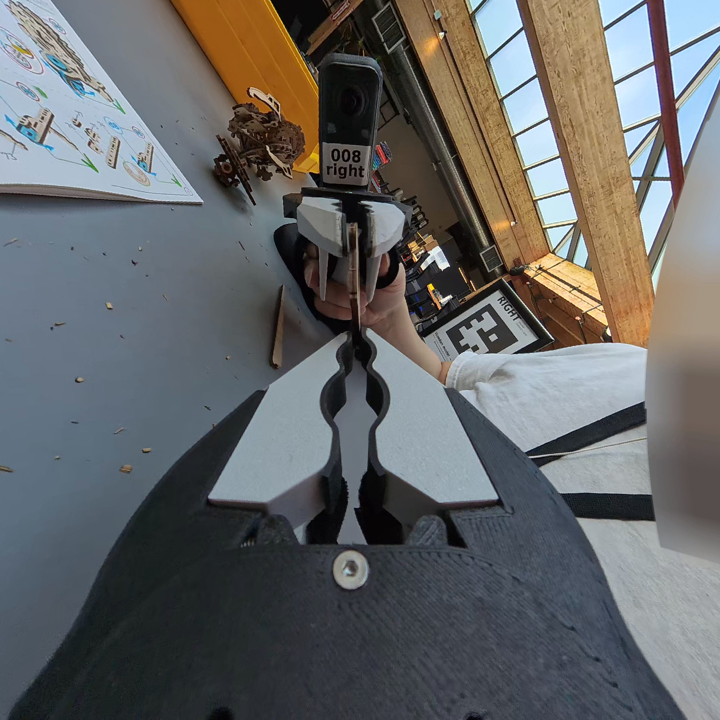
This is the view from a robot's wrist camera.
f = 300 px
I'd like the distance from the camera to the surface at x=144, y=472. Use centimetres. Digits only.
11

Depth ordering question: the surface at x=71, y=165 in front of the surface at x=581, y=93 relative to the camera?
Yep

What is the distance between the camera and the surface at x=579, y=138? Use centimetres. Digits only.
353

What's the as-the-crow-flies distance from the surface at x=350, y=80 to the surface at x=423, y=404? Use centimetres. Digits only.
24

